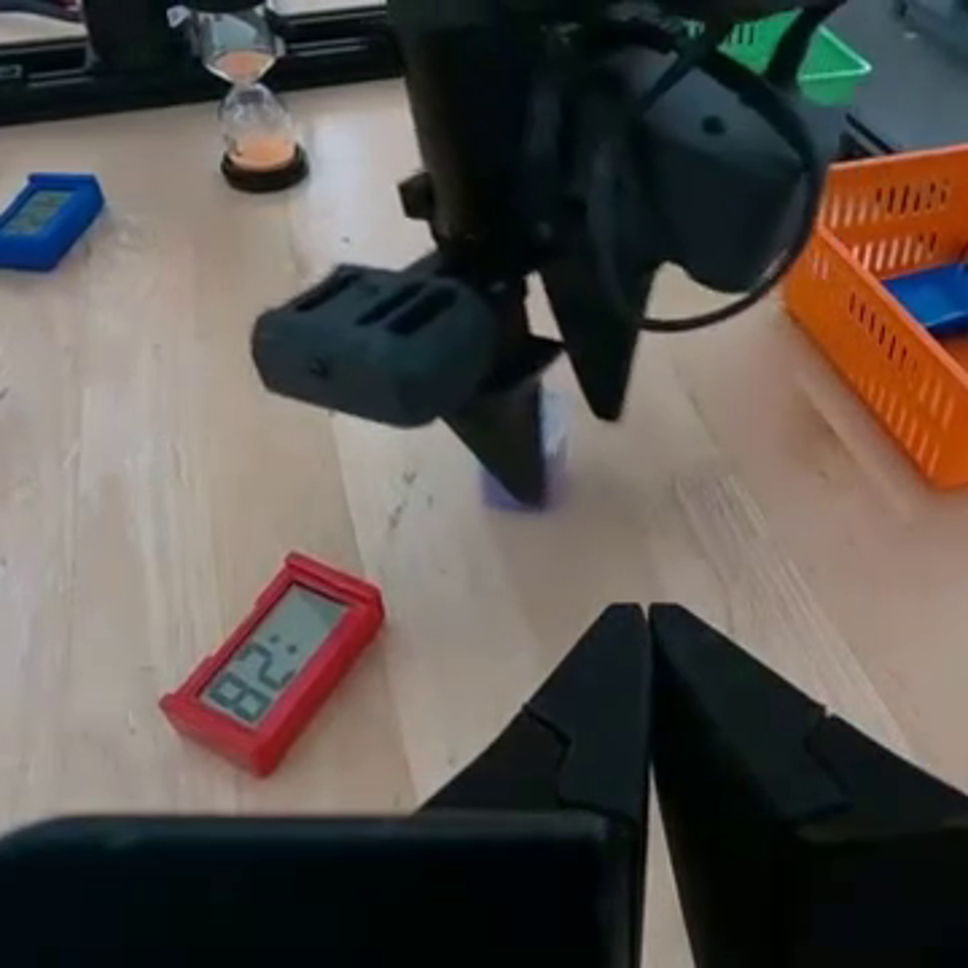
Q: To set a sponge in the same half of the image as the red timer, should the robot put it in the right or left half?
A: left
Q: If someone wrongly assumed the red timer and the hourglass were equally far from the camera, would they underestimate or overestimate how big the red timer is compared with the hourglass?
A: overestimate
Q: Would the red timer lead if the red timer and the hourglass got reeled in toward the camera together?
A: yes
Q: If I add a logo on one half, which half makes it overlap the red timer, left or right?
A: left
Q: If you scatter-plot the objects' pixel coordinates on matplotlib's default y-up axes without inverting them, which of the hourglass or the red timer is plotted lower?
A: the hourglass
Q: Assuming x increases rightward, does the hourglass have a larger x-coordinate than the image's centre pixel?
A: no
